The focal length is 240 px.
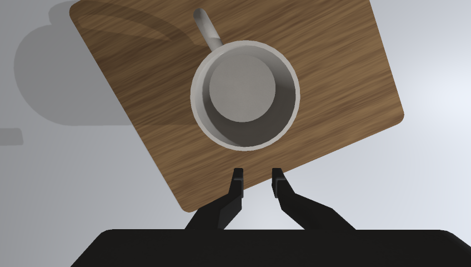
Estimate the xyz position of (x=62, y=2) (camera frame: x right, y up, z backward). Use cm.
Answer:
(-16.9, 12.7, -23.9)

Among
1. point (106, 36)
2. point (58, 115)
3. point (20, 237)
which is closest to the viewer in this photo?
point (106, 36)

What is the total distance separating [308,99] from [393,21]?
0.11 meters

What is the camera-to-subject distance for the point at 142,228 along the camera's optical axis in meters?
0.30

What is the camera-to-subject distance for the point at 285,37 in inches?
9.61

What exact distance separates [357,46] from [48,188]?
14.82 inches

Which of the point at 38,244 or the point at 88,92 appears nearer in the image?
the point at 88,92

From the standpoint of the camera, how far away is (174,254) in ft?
0.21

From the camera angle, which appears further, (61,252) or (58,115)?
(61,252)

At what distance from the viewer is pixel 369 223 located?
0.30m

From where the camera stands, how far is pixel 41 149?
27.5 cm

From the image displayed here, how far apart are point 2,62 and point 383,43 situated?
0.39 meters

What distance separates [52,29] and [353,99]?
1.039 ft

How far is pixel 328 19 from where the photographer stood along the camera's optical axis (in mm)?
240

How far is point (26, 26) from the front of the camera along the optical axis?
0.24 metres

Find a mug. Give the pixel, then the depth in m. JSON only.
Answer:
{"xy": [242, 91], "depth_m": 0.254}

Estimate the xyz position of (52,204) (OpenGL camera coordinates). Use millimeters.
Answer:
(-219, -85, -292)

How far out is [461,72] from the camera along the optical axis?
0.25 m
